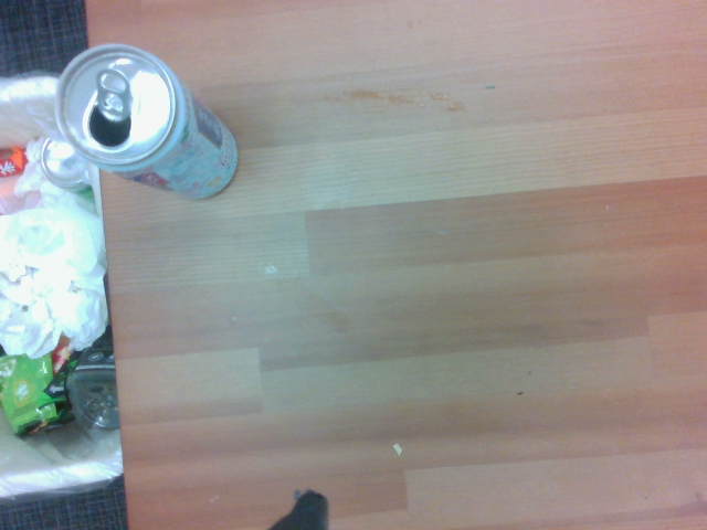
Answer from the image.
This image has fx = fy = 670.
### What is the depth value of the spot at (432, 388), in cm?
The spot at (432, 388) sits about 43.6 cm away.

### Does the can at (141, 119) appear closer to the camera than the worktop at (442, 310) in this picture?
Yes

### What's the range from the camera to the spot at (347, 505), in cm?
Somewhere near 43.5 cm.

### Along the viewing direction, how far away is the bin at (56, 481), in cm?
It's roughly 50.1 cm from the lens.

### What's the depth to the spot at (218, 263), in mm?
The spot at (218, 263) sits about 440 mm away.

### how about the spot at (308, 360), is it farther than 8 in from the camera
Yes

